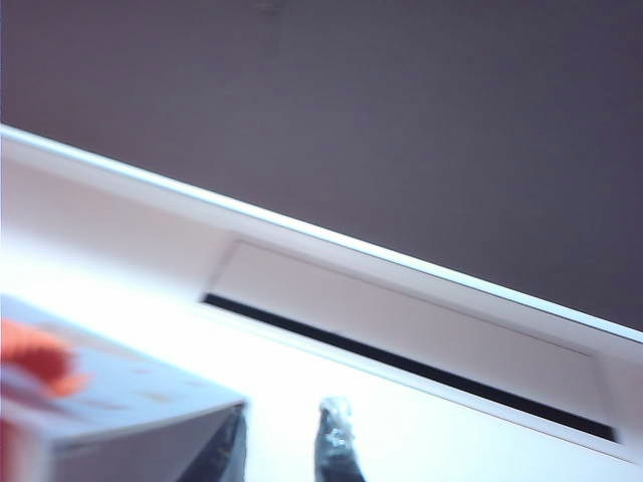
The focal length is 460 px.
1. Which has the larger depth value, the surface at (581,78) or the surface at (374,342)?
The surface at (374,342).
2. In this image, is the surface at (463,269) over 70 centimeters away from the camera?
no
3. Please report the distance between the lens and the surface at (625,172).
Its depth is about 37.4 centimeters.
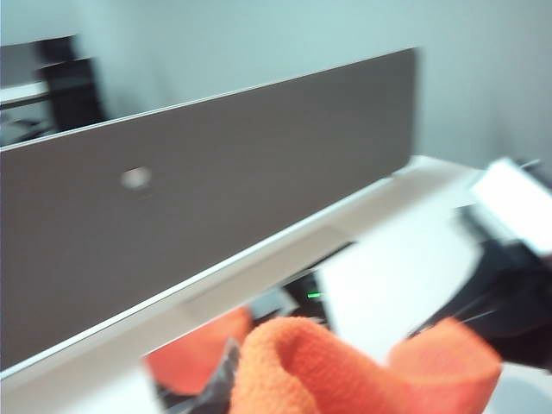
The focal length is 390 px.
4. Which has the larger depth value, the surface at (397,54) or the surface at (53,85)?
The surface at (53,85).
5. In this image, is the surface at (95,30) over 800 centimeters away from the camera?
no
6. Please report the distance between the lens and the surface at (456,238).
Its depth is about 83.5 centimeters.
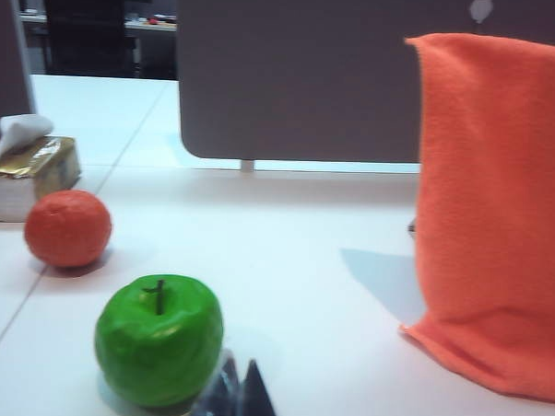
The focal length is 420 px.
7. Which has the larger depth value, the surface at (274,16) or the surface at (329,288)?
The surface at (274,16).
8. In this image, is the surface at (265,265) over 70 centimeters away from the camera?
no
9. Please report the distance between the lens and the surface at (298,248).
Its depth is about 46.1 centimeters.
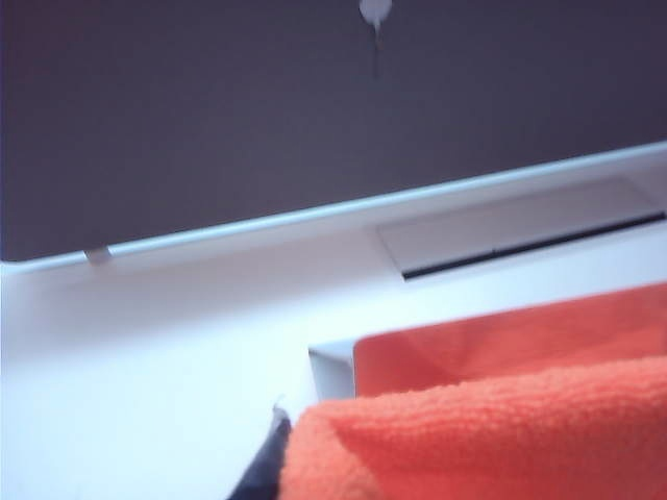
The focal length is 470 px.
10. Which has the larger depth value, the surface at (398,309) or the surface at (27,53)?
The surface at (398,309).
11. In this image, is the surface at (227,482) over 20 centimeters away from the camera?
yes
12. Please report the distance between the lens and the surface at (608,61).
Its depth is about 55.3 centimeters.
